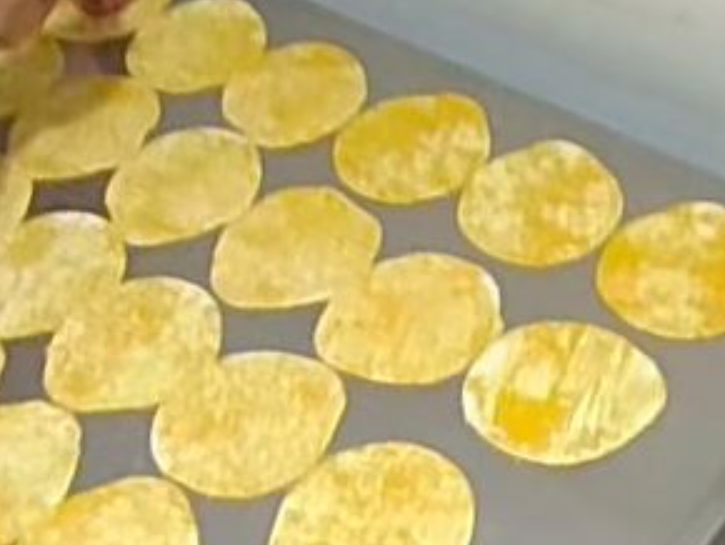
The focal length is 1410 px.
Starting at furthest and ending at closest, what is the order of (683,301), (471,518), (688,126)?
(688,126) → (683,301) → (471,518)

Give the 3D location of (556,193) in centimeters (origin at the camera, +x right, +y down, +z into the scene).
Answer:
(10.0, -4.1, 73.0)

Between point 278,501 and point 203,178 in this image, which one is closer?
point 278,501

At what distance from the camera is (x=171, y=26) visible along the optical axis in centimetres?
85.9

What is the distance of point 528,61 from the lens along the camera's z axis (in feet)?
2.691

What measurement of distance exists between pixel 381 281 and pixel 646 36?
0.202 meters

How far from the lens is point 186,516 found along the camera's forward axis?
2.043 feet

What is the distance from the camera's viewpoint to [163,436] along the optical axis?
25.57 inches

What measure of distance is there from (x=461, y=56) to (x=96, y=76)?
217 millimetres

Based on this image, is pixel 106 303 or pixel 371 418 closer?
pixel 371 418

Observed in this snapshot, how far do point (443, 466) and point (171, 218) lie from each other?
0.728ft

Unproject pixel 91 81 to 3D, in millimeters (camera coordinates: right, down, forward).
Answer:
(-157, -110, 836)

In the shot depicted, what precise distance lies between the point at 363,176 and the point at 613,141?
0.153 metres

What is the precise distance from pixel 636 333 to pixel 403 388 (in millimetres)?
113

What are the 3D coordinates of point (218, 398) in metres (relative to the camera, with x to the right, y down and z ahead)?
(-0.067, 0.059, 0.662)

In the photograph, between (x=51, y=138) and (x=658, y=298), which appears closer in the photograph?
(x=658, y=298)

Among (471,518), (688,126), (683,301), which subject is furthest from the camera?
(688,126)

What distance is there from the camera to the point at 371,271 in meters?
0.706

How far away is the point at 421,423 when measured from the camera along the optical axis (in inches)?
25.11

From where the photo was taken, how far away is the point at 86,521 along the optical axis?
0.625m

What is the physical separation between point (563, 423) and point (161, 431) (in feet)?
0.605

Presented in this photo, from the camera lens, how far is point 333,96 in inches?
31.54

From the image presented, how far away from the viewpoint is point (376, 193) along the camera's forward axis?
0.744 m
